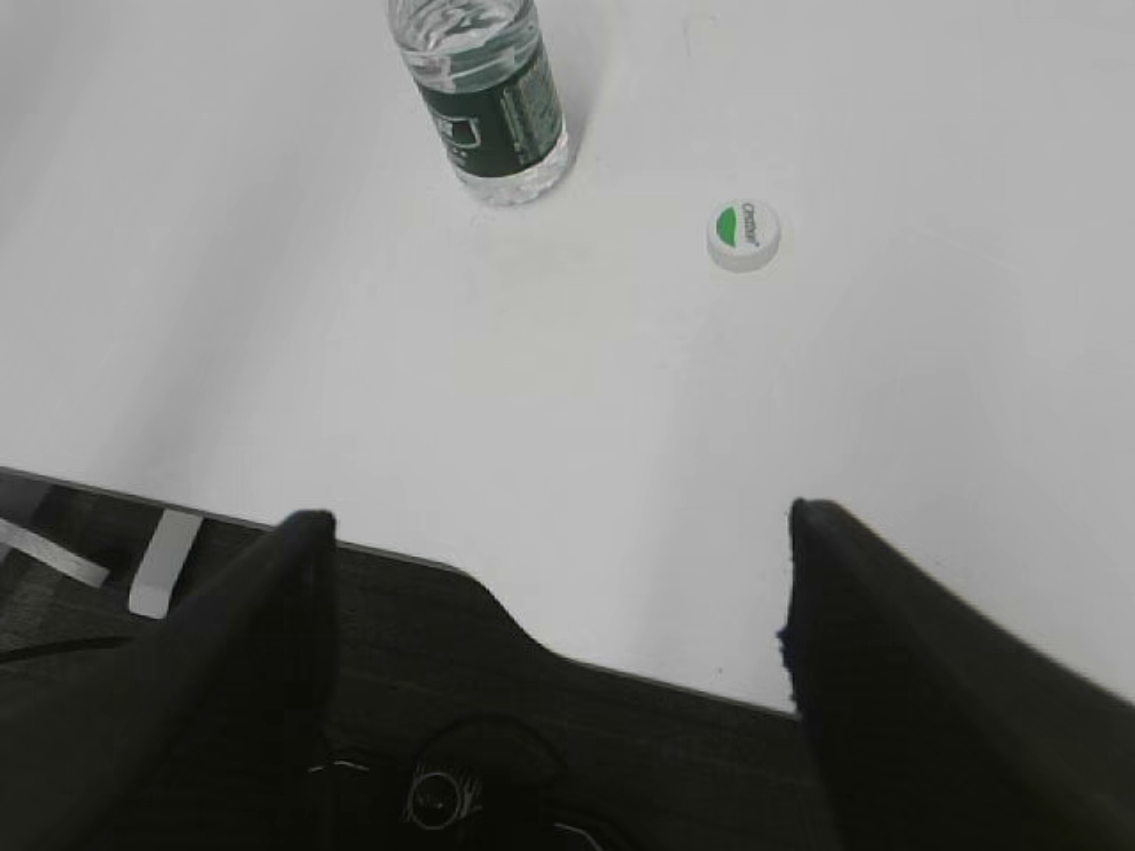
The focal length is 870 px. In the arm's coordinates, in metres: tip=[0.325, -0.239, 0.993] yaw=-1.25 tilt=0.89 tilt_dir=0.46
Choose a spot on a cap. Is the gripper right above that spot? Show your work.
Cap: pixel (743, 233)
Where the gripper would land: (693, 787)
Offset right in the picture ≈ 0.051 m
Offset up in the picture ≈ 0.198 m
Picture right, in the arm's axes = (cos(yaw), sin(yaw)) = (cos(-1.25), sin(-1.25)) = (0.315, -0.949)
Picture up, in the arm's axes = (-sin(yaw), cos(yaw)) = (0.949, 0.315)
Move = offset right × picture right + offset up × picture up = 0.051 × (0.315, -0.949) + 0.198 × (0.949, 0.315) = (0.204, 0.014) m
Goal = tip + move = (0.325, -0.239) + (0.204, 0.014) = (0.529, -0.225) m
Distance to move = √(0.204² + 0.014²) = 0.204 m
Lined up (within 0.02 m)? 0.204 ≥ 0.02, so no
